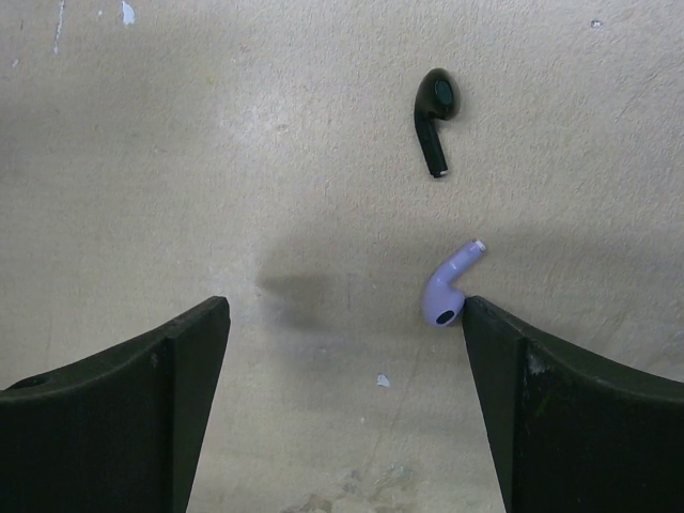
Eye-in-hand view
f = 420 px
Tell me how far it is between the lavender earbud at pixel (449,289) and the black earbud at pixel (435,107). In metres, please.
0.063
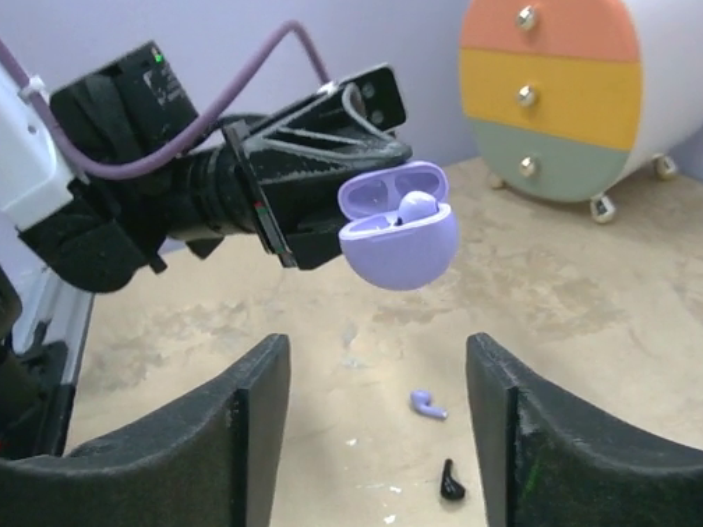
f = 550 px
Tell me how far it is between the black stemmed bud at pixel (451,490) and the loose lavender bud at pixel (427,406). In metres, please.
0.081
